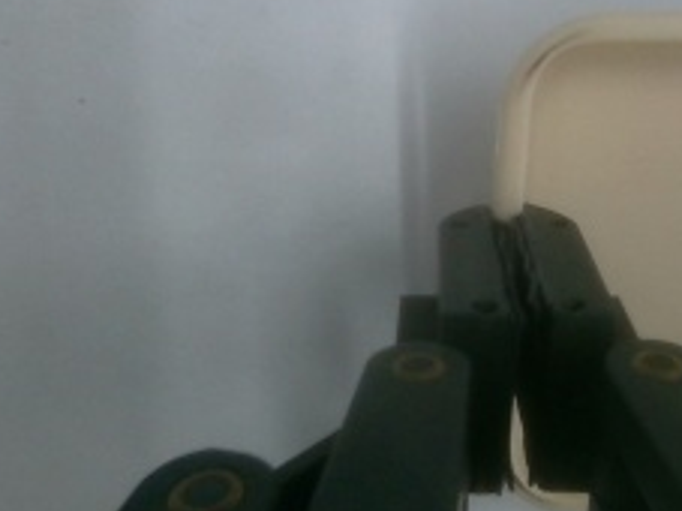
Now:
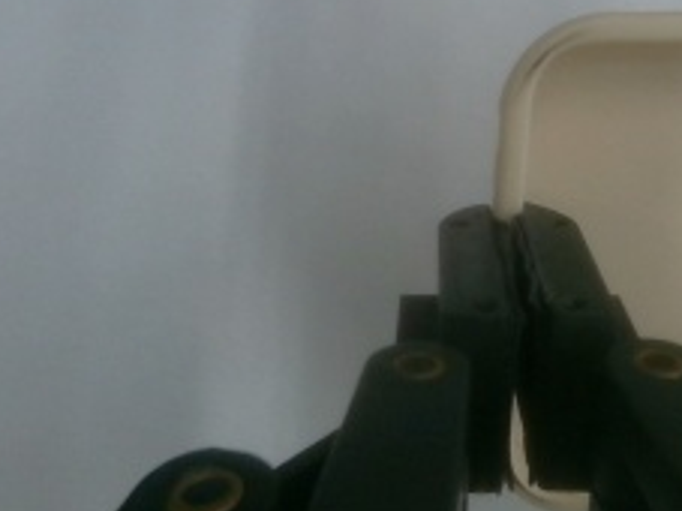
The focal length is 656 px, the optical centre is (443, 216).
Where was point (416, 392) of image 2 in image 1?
on the gripper
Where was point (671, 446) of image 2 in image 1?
on the gripper
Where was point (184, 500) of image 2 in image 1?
on the gripper
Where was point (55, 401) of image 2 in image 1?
out of view
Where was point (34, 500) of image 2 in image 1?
out of view
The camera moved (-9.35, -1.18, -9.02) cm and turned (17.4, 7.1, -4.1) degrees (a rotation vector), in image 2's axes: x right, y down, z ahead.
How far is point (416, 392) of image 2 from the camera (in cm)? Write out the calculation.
Same point in image 1: it moves with the camera, so can't triangulate
Depth ≈ 6.3 cm
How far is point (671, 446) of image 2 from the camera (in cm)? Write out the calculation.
Same point in image 1: it moves with the camera, so can't triangulate
Depth ≈ 5.4 cm
